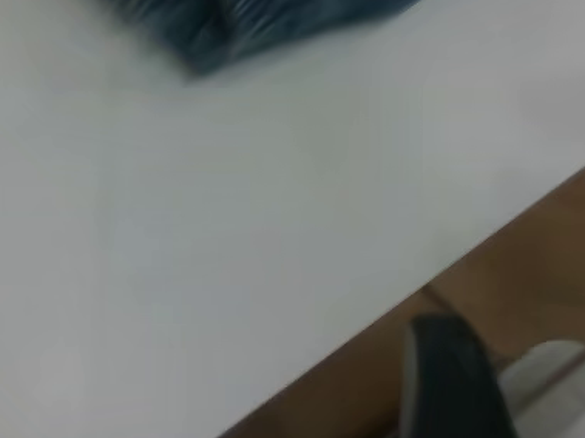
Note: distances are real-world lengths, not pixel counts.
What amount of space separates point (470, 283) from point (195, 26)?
0.181m

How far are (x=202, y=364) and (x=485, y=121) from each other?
187mm

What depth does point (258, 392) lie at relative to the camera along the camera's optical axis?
42.7cm

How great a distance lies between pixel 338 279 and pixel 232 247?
5.2 cm

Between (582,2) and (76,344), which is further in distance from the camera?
(582,2)

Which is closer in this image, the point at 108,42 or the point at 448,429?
the point at 448,429

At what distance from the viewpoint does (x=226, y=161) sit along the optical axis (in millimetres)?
443

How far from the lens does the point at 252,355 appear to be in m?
0.428

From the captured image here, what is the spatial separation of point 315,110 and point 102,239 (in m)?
0.121

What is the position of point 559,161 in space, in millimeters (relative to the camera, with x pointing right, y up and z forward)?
(134, 29, 483)

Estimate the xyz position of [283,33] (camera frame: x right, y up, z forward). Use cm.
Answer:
(-0.4, 8.8, 44.2)

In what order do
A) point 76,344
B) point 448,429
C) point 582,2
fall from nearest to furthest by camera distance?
1. point 448,429
2. point 76,344
3. point 582,2

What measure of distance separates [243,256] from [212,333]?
0.038 metres

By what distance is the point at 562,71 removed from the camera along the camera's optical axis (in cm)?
49.4

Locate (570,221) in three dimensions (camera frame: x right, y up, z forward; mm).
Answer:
(140, -1, 487)

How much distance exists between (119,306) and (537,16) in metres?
0.263

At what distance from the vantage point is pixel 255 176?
44.5 centimetres

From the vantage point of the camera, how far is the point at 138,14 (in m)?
0.435

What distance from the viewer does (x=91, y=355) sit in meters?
0.411

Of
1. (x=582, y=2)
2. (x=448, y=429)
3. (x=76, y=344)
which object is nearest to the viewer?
(x=448, y=429)

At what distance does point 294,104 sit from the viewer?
18.01 inches

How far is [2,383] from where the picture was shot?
402 mm
